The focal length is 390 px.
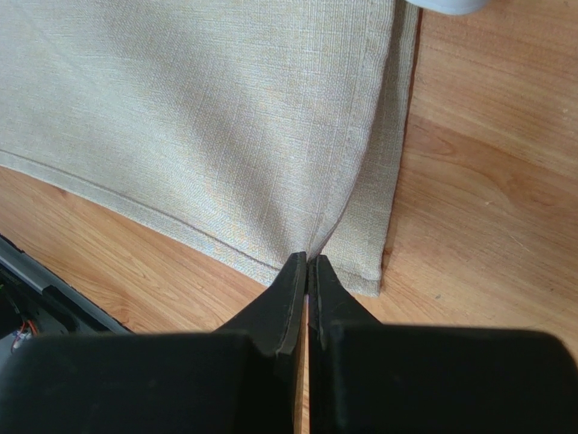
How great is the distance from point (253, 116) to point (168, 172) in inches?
3.02

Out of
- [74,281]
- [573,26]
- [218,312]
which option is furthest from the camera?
[74,281]

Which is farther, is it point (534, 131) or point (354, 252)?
point (354, 252)

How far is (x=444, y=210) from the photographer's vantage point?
0.163 metres

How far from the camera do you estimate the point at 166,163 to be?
235 millimetres

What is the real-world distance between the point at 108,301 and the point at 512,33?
360 mm

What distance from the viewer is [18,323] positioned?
1.438ft

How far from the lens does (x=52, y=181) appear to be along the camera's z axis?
31.5 centimetres

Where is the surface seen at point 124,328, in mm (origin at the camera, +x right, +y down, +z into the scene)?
(-153, 103, 367)

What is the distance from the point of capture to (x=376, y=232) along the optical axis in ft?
0.605

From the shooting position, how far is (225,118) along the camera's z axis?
19.8 centimetres

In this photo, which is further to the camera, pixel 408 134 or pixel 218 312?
pixel 218 312

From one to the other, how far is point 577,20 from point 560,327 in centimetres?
11.8

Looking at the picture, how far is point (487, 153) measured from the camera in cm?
14.5

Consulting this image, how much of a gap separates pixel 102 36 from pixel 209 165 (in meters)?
0.096

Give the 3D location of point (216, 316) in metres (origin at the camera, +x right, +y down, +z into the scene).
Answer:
(-0.052, 0.071, 0.281)

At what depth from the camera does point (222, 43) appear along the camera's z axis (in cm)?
18.4
